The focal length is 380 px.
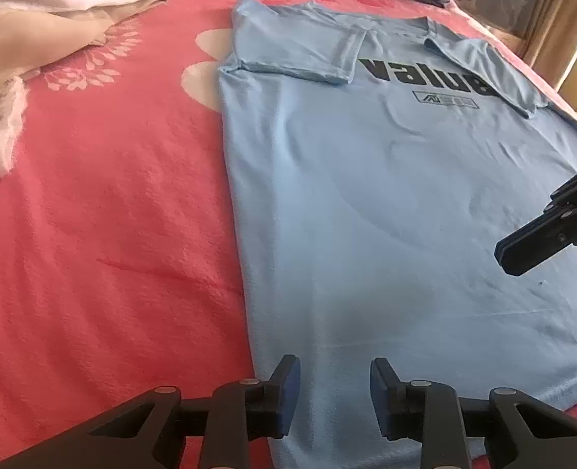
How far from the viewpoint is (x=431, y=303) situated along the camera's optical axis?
0.682 feet

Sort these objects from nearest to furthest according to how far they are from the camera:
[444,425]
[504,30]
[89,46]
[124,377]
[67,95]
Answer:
[444,425] < [124,377] < [67,95] < [89,46] < [504,30]

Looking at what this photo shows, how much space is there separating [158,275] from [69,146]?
143 mm

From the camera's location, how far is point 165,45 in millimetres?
368

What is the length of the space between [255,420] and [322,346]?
9.2 centimetres

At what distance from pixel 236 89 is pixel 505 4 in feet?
5.422

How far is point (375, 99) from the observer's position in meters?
0.345

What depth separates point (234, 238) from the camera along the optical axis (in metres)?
0.214

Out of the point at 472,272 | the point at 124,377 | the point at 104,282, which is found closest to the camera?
the point at 124,377

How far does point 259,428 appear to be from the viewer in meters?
0.094

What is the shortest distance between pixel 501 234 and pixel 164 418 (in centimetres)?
26.4

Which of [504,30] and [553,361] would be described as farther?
[504,30]

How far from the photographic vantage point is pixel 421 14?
608mm

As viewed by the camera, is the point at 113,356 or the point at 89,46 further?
the point at 89,46

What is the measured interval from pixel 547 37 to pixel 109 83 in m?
1.788

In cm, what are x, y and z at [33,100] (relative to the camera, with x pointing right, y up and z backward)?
(-24.1, 13.0, -28.5)

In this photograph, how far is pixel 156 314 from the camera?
17.9 centimetres

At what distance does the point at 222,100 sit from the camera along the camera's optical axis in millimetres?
293

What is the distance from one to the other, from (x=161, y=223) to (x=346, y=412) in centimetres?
14.3

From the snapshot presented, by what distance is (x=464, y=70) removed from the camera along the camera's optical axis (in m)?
0.436

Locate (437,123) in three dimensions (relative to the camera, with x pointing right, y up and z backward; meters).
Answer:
(0.139, 0.109, -0.337)

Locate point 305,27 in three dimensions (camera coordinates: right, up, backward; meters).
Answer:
(0.015, 0.265, -0.439)

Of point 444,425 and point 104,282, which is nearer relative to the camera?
point 444,425
